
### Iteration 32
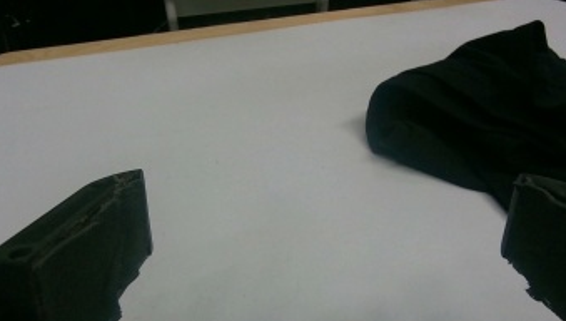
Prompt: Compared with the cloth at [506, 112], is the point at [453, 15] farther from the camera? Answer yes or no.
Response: Yes.

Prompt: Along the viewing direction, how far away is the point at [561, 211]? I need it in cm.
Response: The estimated depth of the point at [561, 211] from the camera is 7.1cm.

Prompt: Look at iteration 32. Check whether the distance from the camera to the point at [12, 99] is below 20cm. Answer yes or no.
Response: No.


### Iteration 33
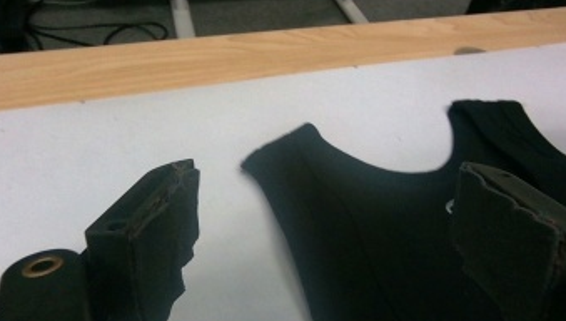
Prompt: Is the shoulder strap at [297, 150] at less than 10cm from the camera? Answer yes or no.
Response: No.

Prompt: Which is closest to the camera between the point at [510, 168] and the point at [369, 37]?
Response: Of the point at [510, 168] and the point at [369, 37], the shallower in depth is the point at [510, 168].

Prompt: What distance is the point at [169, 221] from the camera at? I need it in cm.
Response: The range from the camera to the point at [169, 221] is 8.2cm.


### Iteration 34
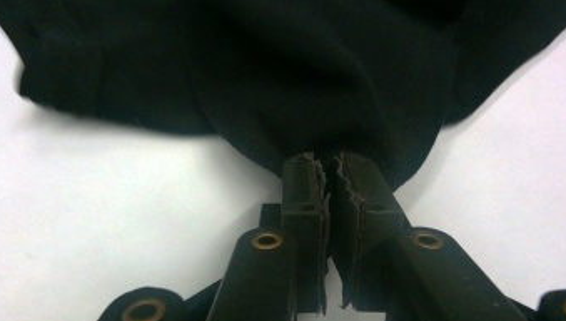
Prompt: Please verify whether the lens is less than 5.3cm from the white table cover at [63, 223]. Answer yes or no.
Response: No.

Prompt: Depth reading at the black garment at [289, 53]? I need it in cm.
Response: Seen from the camera, the black garment at [289, 53] lies at a depth of 12.7cm.

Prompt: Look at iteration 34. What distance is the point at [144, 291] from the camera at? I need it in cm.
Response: Looking through the camera, the point at [144, 291] is about 6.4cm away.

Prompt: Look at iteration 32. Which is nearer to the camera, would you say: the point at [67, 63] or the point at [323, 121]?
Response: Looking at the point at [67, 63] and the point at [323, 121], what sits nearer the lens is the point at [323, 121].

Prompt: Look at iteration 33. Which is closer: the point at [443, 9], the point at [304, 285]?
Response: Of the point at [443, 9] and the point at [304, 285], the one in front from the camera's view is the point at [304, 285].

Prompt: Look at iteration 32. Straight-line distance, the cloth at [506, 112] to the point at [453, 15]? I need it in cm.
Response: The distance separating the cloth at [506, 112] and the point at [453, 15] is roughly 33.6cm.

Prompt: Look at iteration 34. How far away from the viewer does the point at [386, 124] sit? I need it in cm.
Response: The camera sees the point at [386, 124] at a depth of 10.5cm.

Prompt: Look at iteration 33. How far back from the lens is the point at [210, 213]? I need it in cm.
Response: The point at [210, 213] has a depth from the camera of 19.2cm.

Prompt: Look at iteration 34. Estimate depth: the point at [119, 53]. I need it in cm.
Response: The estimated depth of the point at [119, 53] from the camera is 14.8cm.

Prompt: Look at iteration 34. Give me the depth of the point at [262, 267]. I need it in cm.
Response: From where the picture was taken, the point at [262, 267] is about 6.6cm away.

